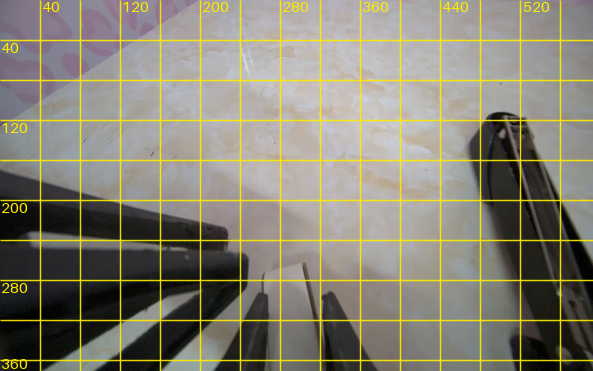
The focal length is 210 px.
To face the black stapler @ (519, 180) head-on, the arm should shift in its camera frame up.
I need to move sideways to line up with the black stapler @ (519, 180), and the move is 5.5 in right.
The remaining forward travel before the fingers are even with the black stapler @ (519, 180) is 2.0 in.
